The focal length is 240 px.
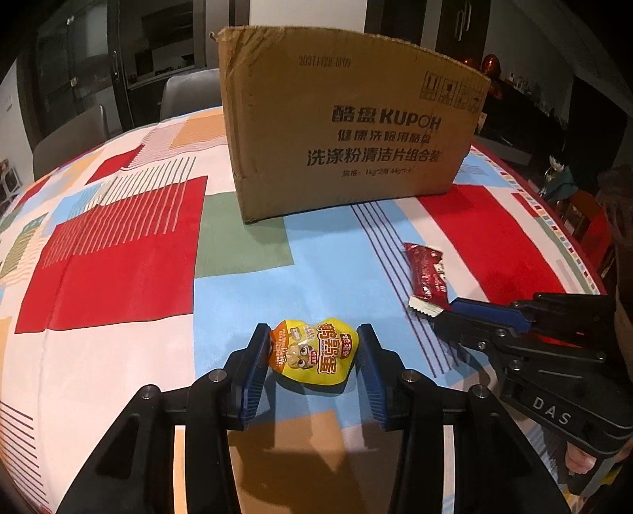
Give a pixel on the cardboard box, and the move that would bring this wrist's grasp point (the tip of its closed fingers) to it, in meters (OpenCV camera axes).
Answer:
(348, 131), offset (0.025, -0.132, 0.020)

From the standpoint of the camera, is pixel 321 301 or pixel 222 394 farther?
pixel 321 301

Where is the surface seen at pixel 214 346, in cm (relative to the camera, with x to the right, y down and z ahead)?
(-5.8, 4.5, 12.9)

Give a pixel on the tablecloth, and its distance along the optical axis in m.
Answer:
(119, 277), 0.151 m

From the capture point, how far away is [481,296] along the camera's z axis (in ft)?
0.529

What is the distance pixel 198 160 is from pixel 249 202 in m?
0.165

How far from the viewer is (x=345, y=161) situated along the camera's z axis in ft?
0.566

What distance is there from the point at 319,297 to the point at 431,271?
0.079 meters

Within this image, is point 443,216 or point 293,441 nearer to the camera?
point 293,441

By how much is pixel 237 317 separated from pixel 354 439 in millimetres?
98

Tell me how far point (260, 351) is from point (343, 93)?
15.6 cm

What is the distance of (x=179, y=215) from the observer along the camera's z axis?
0.650 feet

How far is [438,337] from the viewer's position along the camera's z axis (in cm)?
13.9

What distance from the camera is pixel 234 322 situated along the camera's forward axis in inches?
5.49

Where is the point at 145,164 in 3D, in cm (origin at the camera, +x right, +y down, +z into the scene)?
(-24.8, -15.5, 27.2)

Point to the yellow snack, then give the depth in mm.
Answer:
[313,356], 105 mm

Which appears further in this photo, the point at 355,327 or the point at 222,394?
the point at 355,327

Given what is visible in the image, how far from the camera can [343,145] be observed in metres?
0.160

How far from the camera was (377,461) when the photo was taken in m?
0.093

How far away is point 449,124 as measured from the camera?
0.164 meters
